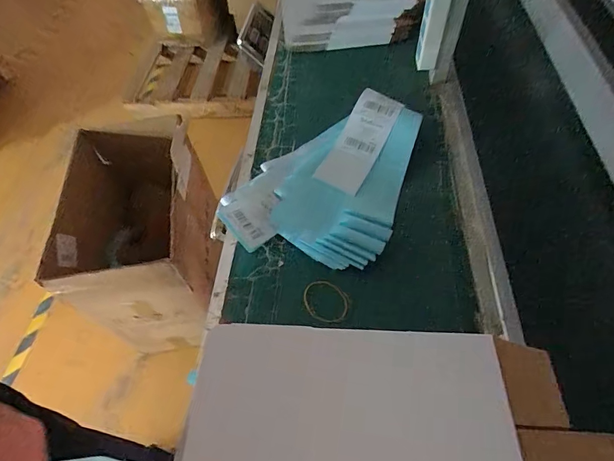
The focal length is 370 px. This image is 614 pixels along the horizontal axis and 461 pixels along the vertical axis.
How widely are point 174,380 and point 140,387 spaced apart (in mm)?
117

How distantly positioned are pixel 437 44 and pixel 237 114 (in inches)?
47.42

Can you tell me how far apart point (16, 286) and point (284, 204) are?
136.8 centimetres

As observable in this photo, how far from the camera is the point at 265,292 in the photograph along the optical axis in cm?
56.5

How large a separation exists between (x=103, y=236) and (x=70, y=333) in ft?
1.416

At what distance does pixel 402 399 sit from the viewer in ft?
1.041

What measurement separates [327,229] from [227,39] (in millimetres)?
1687

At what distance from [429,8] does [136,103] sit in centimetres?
153.6

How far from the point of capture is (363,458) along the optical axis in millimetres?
321

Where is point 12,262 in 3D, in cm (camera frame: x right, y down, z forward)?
(-115.2, 12.7, 145.9)

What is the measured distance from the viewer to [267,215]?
593 millimetres

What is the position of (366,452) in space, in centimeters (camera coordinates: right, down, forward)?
(5.1, 19.1, 32.1)

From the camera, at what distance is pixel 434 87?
0.799m

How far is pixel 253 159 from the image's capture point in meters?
0.672

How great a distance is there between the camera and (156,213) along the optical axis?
4.050 feet

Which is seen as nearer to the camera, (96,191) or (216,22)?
(96,191)

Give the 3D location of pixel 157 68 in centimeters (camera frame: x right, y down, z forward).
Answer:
(-79.8, -86.8, 199.3)

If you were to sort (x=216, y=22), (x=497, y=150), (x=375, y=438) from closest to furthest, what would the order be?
1. (x=375, y=438)
2. (x=497, y=150)
3. (x=216, y=22)

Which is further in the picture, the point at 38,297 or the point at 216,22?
the point at 216,22

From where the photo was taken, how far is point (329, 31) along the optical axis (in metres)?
0.900

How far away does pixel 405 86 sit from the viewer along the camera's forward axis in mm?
820

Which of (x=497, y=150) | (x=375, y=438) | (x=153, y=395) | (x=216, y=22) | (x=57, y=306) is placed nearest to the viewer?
(x=375, y=438)
